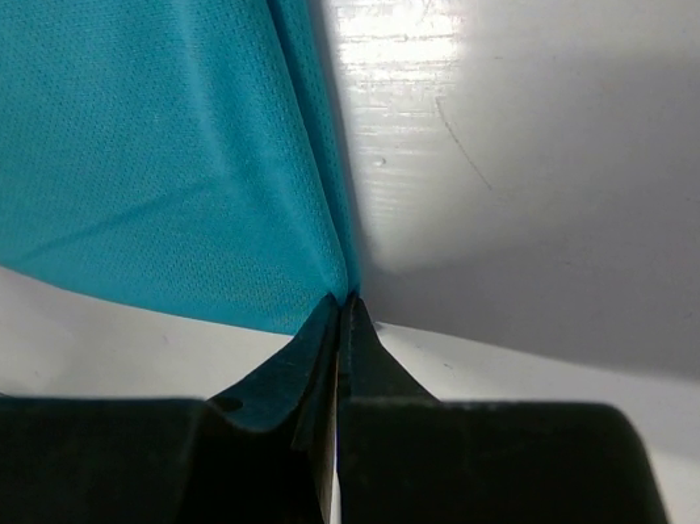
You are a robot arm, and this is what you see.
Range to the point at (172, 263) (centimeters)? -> I'd estimate 16.4 centimeters.
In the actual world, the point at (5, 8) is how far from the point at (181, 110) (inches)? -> Somewhere around 2.0 inches.
